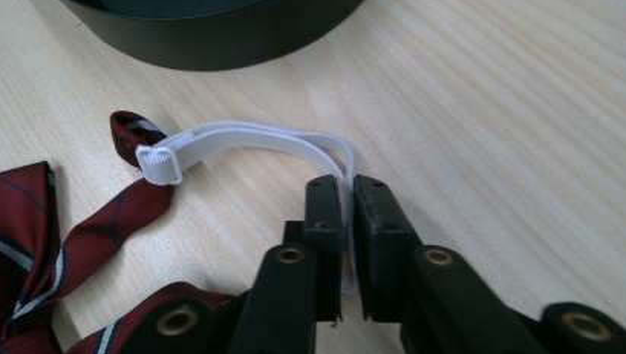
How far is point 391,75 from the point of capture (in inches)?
4.86

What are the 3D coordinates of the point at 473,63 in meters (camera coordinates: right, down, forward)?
(0.059, -0.042, 0.123)

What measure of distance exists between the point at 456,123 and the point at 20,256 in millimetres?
157

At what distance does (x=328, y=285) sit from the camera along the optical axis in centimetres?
7.3

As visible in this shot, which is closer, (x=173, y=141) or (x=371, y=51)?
(x=173, y=141)

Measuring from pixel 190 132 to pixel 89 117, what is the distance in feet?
0.174

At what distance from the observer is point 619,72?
0.119 meters

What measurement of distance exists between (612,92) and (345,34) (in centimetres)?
9.7

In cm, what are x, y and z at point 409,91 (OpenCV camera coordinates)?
(3.5, -3.1, 12.2)

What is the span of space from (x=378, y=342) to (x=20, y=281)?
0.387ft

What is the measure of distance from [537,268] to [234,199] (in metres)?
0.101

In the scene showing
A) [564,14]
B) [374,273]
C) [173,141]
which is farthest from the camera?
[564,14]

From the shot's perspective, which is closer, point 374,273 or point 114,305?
point 374,273

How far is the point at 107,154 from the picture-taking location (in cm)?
12.2

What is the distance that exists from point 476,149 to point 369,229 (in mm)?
64

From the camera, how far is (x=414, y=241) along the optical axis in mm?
71

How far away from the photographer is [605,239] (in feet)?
0.347

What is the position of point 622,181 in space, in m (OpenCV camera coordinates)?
(0.102, 0.002, 0.110)

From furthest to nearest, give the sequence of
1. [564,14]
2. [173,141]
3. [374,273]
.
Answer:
[564,14] → [173,141] → [374,273]

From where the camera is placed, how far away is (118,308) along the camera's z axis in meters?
0.109

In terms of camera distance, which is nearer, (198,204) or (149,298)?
(149,298)

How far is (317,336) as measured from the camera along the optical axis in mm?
103

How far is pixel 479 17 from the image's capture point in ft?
0.418
